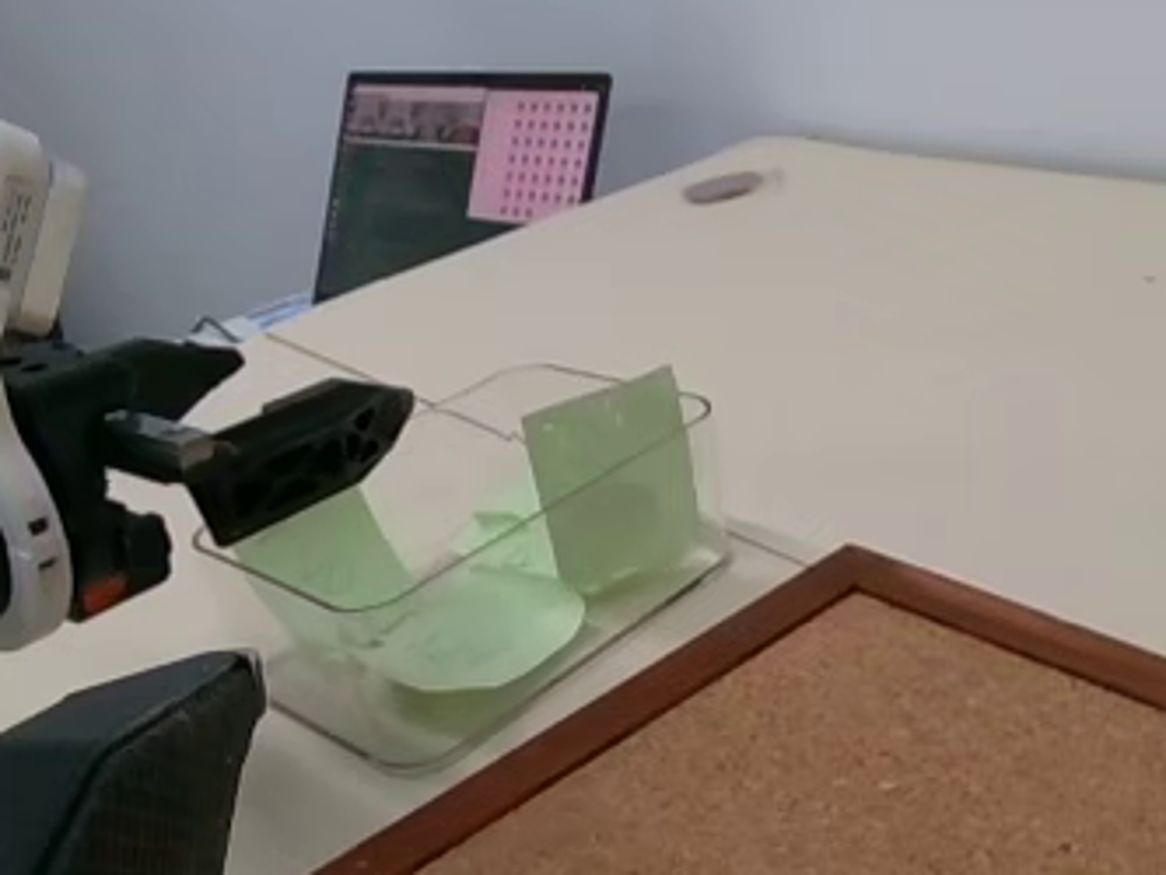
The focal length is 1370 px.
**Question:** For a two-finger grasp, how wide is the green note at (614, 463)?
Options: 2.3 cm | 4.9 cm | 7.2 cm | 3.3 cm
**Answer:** 4.9 cm

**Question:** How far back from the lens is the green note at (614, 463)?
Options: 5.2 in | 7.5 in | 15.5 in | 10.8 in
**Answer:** 15.5 in

